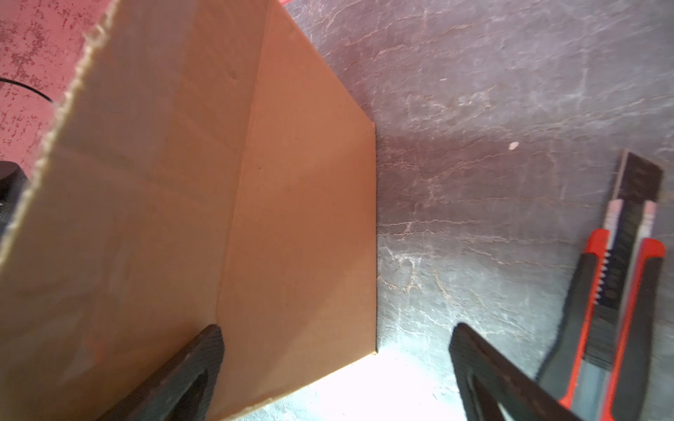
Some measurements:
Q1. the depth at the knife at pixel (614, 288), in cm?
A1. 14

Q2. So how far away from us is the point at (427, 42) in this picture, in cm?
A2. 27

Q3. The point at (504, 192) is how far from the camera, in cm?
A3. 19

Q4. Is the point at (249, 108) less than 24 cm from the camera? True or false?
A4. true

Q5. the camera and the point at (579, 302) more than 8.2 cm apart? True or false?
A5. true

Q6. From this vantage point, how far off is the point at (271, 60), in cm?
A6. 14

